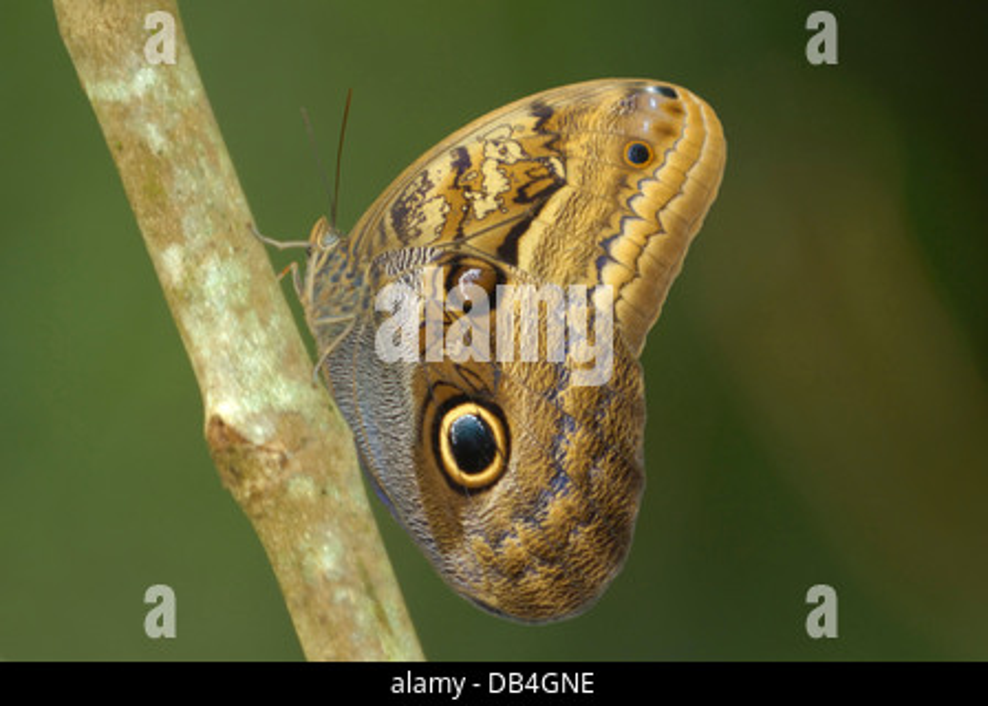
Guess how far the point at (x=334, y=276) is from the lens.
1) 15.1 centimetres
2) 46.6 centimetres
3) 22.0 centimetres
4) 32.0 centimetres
4
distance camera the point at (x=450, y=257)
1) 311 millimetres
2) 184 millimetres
1
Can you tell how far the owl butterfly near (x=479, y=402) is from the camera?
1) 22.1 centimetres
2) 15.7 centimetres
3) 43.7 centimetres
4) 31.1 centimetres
4
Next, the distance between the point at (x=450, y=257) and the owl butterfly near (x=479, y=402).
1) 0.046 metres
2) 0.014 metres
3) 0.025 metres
3
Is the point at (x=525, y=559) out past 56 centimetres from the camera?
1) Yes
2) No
2
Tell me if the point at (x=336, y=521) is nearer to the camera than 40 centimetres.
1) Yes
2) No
1
